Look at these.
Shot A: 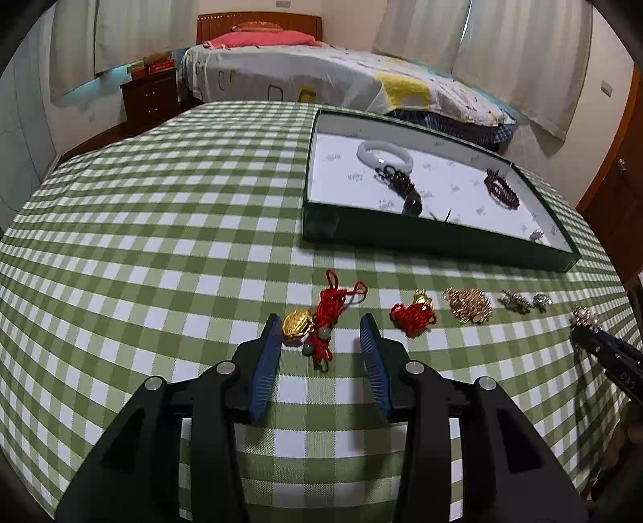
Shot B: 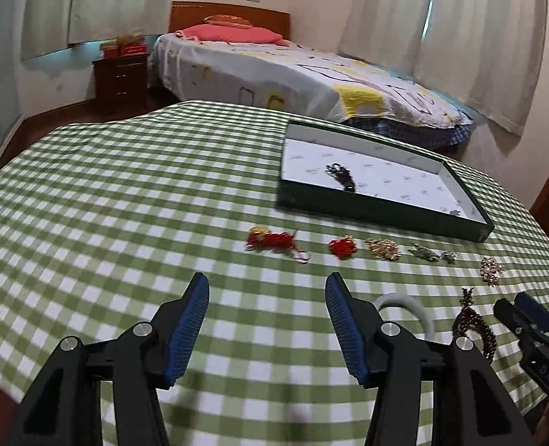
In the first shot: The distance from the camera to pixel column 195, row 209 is 18 cm.
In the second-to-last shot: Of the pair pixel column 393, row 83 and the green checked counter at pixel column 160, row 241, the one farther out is pixel column 393, row 83.
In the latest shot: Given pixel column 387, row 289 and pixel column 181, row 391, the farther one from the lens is pixel column 387, row 289.
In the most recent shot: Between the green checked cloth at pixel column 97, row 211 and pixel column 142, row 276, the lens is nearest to pixel column 142, row 276.
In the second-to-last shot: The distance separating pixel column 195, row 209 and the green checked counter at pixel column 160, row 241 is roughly 4 cm.
